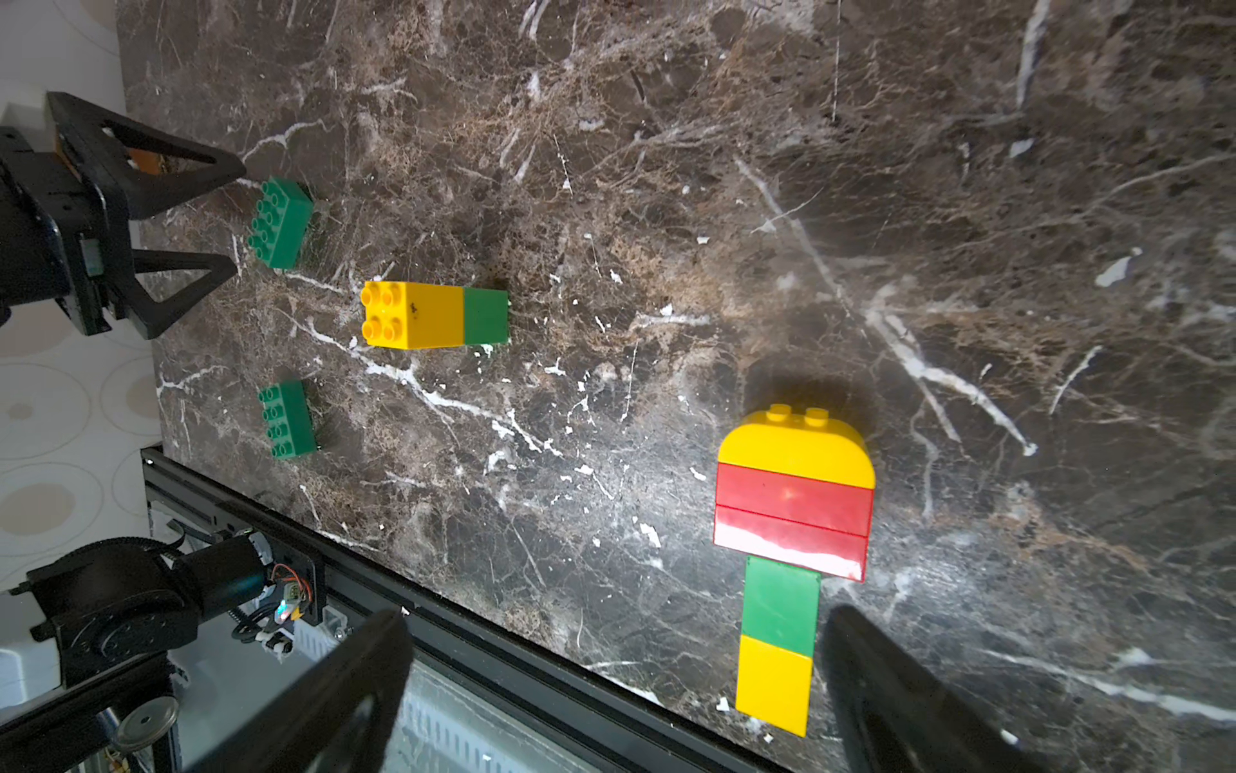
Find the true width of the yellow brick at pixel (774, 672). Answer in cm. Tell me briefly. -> Somewhere near 3.2 cm.
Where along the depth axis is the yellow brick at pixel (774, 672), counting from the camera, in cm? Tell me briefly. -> Looks like 20.2 cm.
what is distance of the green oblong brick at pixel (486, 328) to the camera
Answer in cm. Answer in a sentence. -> The camera is 26.8 cm from the green oblong brick at pixel (486, 328).
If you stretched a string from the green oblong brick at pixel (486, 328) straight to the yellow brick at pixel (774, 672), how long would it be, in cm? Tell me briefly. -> 23.0 cm or so.
